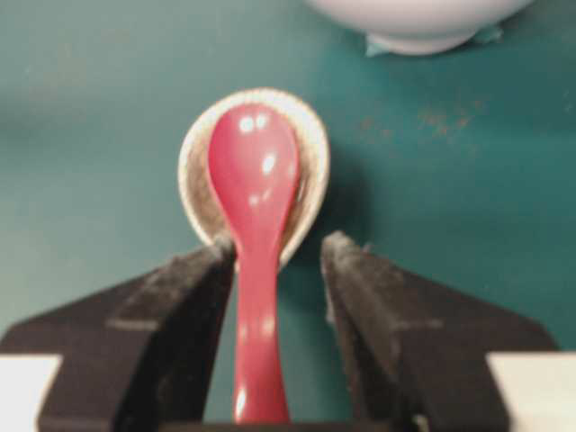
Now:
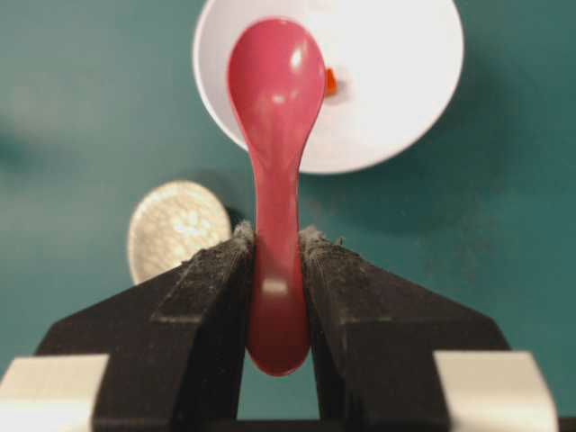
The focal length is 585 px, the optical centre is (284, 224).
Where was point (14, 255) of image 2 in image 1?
[30, 224]
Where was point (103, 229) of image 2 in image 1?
[151, 177]
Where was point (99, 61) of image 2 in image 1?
[142, 19]
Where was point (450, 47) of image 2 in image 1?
out of view
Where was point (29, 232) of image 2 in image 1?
[51, 196]
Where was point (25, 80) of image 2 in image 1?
[56, 49]
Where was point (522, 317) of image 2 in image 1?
out of view
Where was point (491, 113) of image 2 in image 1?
out of view
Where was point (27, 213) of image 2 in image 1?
[50, 176]
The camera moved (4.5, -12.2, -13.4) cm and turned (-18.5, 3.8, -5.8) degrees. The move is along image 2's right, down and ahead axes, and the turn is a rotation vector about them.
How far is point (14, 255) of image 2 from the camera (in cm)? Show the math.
Match in image 1: (30, 224)
Lens distortion: small
Without the rotation = (30, 224) rotated by (18.5, -3.8, 5.8) degrees = (-24, -6)
Parallax in y = -6 - 255 = -261 px
Pixels from centre = -6 - 224 = -230 px
Depth = (focal length * move down - pixels from centre * move ahead) / parallax = (585 * (-12.2) - (-230) * (-13.4)) / (-261) = (-7137 - 3082) / (-261) = -10219 / (-261) = 39.2 cm
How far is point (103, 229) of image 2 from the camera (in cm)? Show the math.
Match in image 1: (151, 177)
Lens distortion: small
Without the rotation = (151, 177) rotated by (18.5, -3.8, 5.8) degrees = (112, -45)
Parallax in y = -45 - 229 = -274 px
Pixels from centre = -45 - 224 = -269 px
Depth = (focal length * move down - pixels from centre * move ahead) / parallax = (585 * (-12.2) - (-269) * (-13.4)) / (-274) = (-7137 - 3604.6) / (-274) = -10741.6 / (-274) = 39.2 cm
